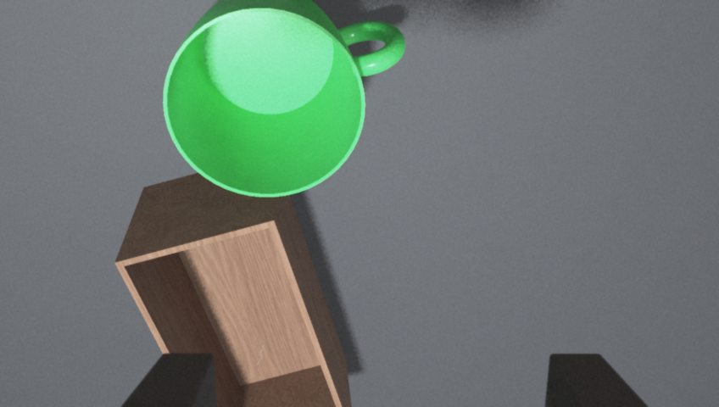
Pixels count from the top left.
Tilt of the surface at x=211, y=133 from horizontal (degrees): 86°
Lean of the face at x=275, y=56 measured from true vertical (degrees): 90°
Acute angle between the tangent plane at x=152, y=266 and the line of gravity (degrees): 0°
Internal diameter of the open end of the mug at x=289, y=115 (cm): 8.8 centimetres
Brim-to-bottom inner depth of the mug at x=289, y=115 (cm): 8.9 centimetres
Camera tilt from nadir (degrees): 30°
